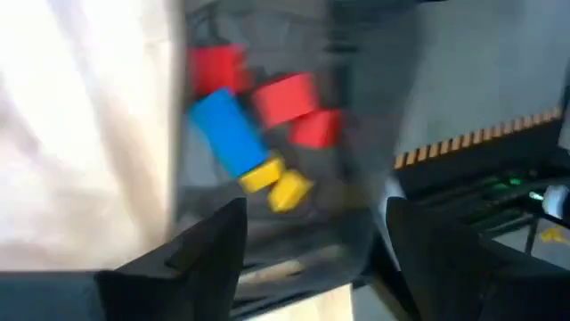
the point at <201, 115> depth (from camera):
22 centimeters
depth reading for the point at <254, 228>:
27 centimeters
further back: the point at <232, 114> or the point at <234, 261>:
the point at <232, 114>
